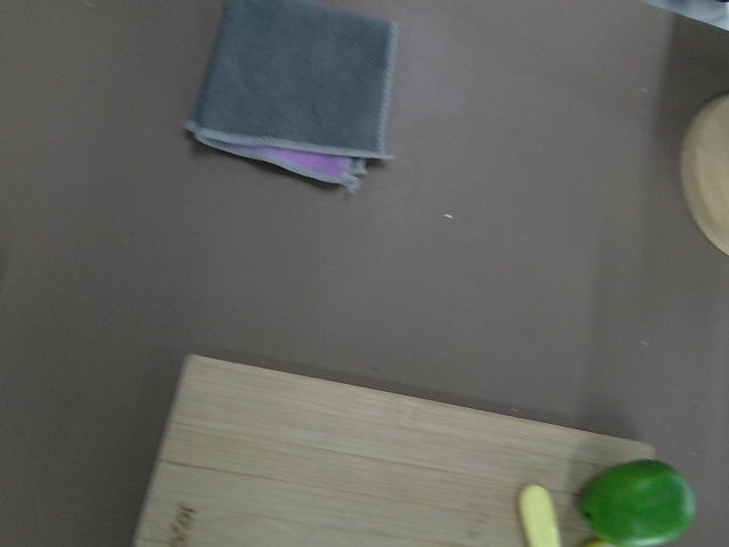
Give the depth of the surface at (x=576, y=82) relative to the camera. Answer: Around 42.3 centimeters
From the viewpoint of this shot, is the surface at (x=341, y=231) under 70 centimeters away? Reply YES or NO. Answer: YES
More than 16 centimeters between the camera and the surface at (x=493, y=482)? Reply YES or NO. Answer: YES
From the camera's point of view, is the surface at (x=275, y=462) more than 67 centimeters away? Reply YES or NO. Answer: NO
